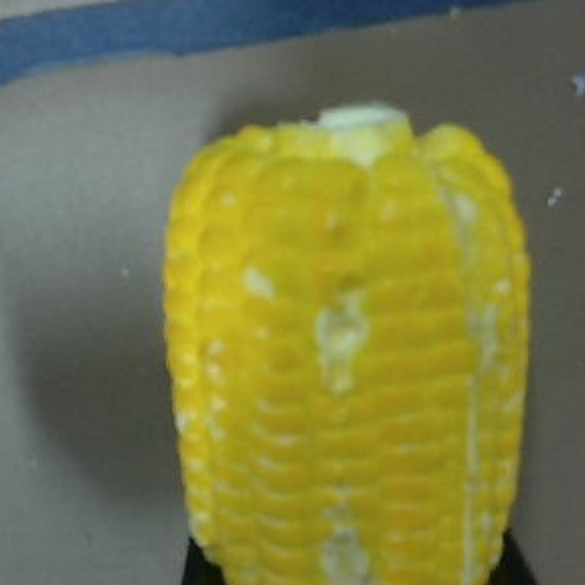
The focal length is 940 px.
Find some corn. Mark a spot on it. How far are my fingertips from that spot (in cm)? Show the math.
Where the fingertips would meet: at (347, 582), depth: about 16.0 cm
Corn: at (347, 268), depth: about 11.4 cm
Forward = object depth - fingertip depth = 11.4 - 16.0 = -4.6 cm
Right of the fingertips: about -0.3 cm
Down from the fingertips: about -5.5 cm
Straight-line distance = sqrt(forward^2 + right^2 + down^2) = sqrt((-4.6)^2 + (-0.3)^2 + (-5.5)^2) = 7.2 cm
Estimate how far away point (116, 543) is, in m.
0.174
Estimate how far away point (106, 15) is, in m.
0.152
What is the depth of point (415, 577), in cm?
12.6
